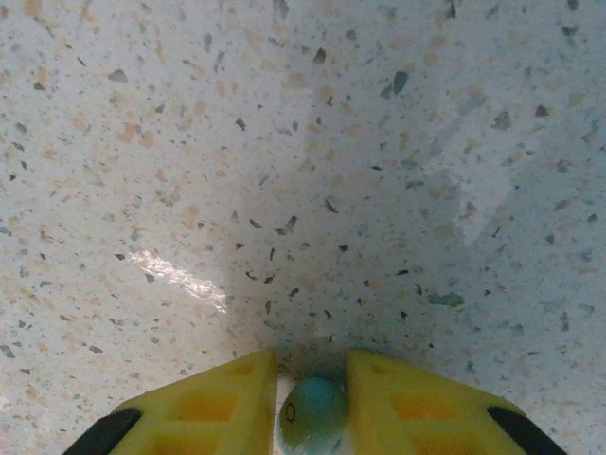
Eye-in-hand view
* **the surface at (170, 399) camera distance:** 6.7 cm
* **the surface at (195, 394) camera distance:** 7.0 cm
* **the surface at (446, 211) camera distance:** 7.4 cm
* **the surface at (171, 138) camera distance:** 7.5 cm
